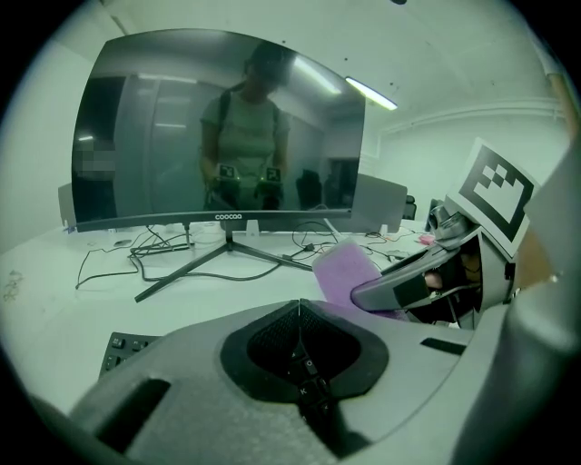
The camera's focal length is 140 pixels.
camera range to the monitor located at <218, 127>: 6.4in
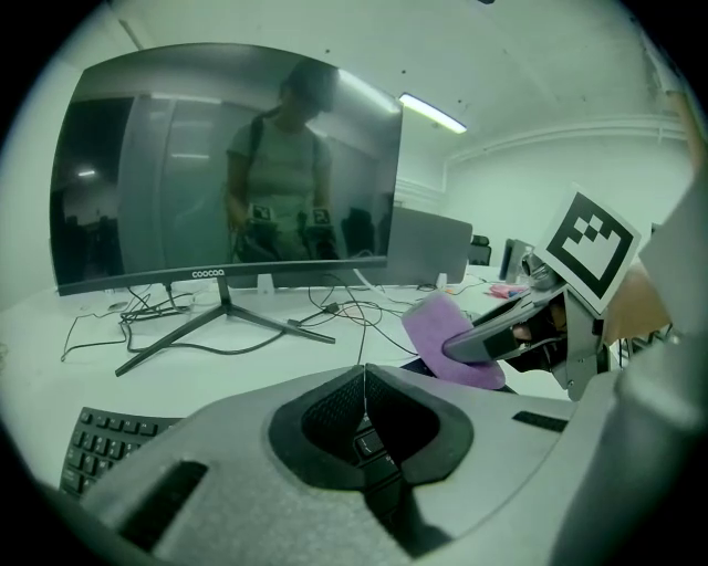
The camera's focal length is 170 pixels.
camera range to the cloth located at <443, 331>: 6.4in
